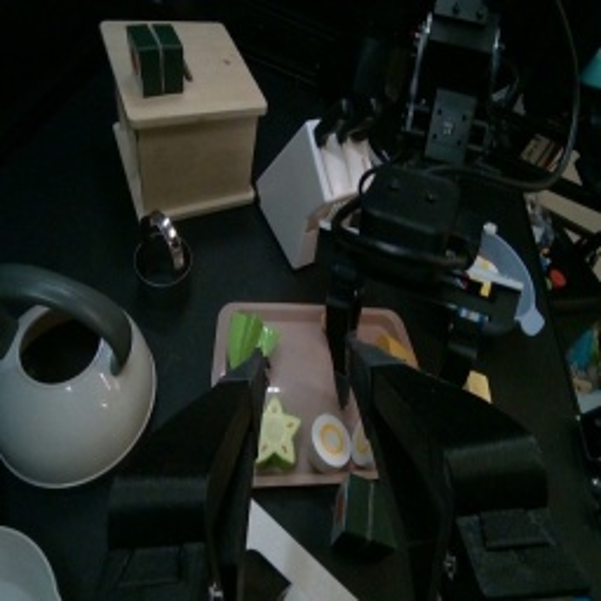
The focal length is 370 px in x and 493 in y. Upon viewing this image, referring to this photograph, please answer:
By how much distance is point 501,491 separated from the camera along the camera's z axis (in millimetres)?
71

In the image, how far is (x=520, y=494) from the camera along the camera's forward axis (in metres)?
0.071

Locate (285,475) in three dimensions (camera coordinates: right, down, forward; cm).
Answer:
(-1.4, 11.4, 32.6)

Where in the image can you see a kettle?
[62,376]

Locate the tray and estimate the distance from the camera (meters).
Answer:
(304,383), 0.384 meters

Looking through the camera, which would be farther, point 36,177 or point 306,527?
point 36,177

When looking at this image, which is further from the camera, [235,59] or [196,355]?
[235,59]

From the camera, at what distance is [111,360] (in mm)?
275

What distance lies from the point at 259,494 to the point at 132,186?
1.026 feet

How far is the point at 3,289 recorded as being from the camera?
0.741 ft

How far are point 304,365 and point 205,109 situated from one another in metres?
0.232

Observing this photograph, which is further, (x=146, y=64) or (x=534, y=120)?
(x=534, y=120)

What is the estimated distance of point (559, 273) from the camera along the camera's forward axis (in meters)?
0.923

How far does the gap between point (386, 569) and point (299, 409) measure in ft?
0.430

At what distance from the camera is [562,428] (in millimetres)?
438

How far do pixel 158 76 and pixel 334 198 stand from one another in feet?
0.659

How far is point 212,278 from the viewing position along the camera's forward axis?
42.6cm

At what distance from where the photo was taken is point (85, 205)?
0.430 m

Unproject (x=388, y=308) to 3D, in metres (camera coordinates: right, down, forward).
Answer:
(0.111, 0.005, 0.469)
